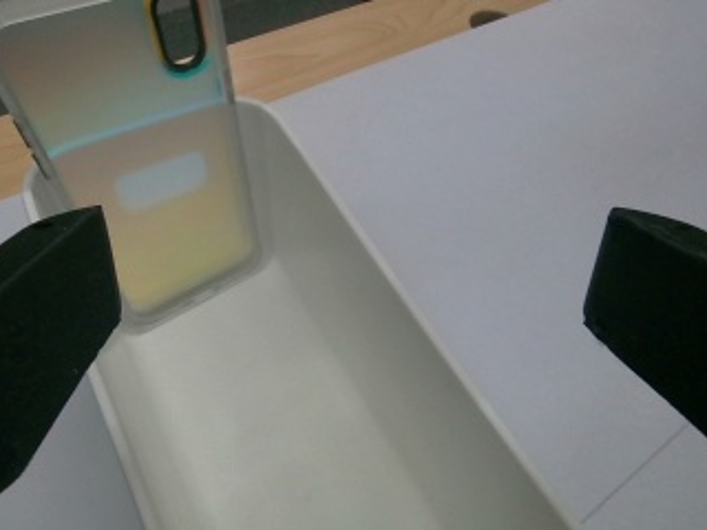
Input: Please report the distance between the lens and the spot at pixel x=575, y=473. Round it.
Output: 0.23 m.
Input: The long white bin at pixel x=317, y=422 is less than 0.4 m from camera, true? Return a boolean.
Output: True
Input: Estimate the camera's range to the spot at pixel x=666, y=352. Round it.
Output: 0.08 m.
Input: How far off is the spot at pixel x=356, y=235 from whoever took this picture? Round it.
Output: 0.16 m.
